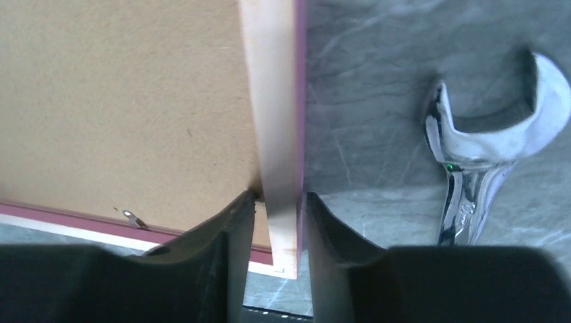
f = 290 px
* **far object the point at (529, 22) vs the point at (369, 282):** point at (529, 22)
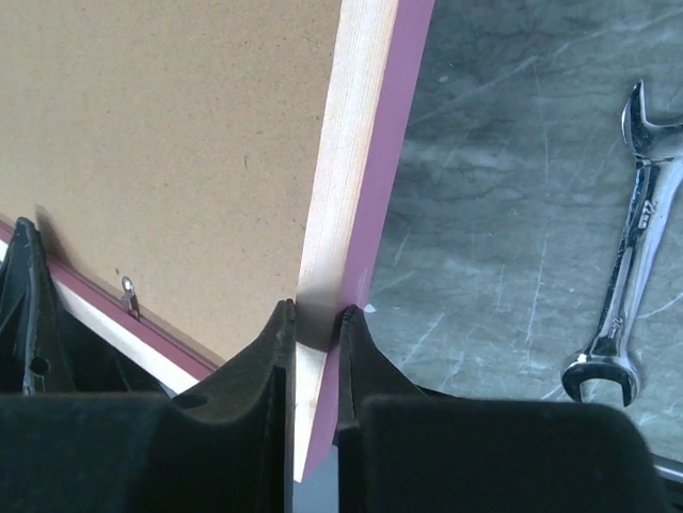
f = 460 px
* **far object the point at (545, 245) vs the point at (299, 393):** point at (545, 245)
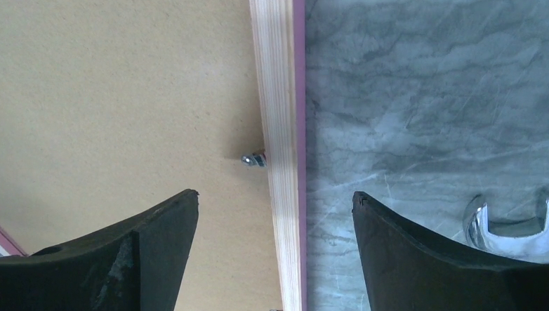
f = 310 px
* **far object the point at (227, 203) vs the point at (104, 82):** point at (227, 203)
